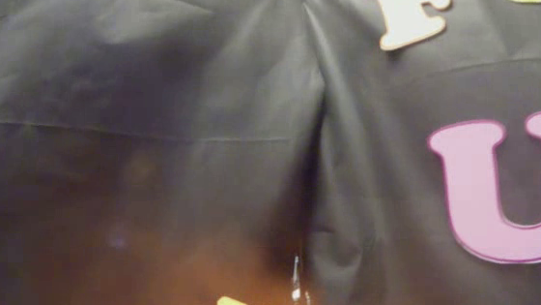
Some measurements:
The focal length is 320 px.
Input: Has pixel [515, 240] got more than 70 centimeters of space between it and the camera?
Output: nope
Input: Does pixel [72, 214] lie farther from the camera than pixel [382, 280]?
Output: nope
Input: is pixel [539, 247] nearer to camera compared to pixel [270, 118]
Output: yep
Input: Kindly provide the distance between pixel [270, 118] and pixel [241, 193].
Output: 18.0 centimeters
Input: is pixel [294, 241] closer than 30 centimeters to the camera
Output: nope
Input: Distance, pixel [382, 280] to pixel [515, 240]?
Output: 29.5 centimeters
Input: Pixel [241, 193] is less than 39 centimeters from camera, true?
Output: nope
